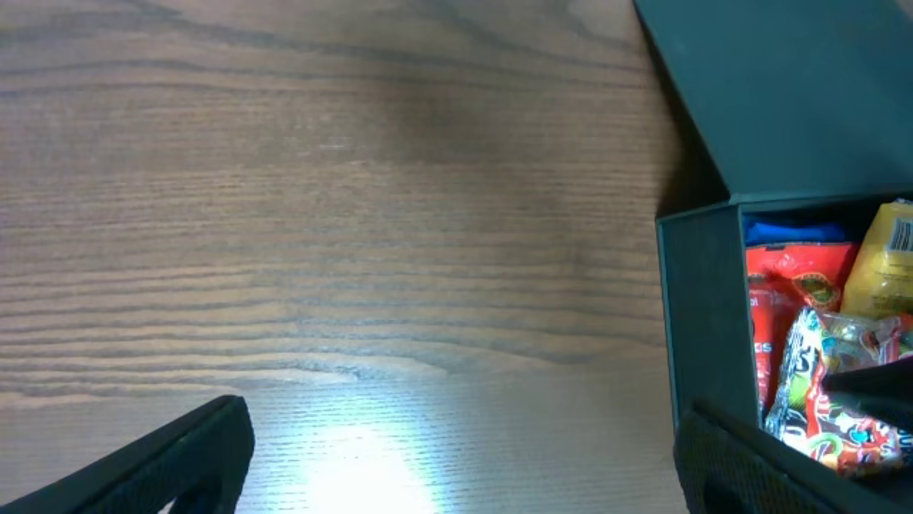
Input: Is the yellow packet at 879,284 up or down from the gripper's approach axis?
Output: down
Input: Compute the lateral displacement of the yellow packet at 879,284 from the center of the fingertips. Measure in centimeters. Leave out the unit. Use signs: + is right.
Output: 25.0
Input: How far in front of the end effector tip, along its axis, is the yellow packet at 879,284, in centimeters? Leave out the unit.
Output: 16.9
